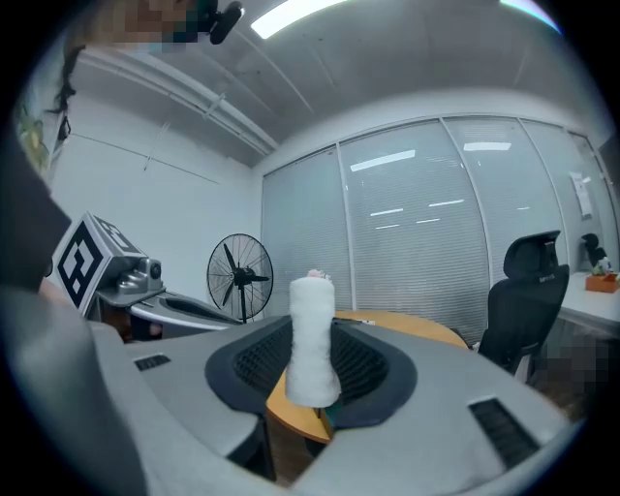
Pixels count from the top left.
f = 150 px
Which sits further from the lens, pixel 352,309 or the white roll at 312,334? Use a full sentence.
Of the white roll at 312,334 and pixel 352,309, the more distant from the viewpoint is pixel 352,309.
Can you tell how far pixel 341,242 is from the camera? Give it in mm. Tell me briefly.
Pixel 341,242 is at a depth of 1351 mm.
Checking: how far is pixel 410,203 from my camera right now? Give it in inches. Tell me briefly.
Looking through the camera, pixel 410,203 is about 42.5 in away.
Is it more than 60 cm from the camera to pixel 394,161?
yes
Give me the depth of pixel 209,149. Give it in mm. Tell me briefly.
Pixel 209,149 is at a depth of 1626 mm.
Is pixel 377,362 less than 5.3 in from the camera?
yes
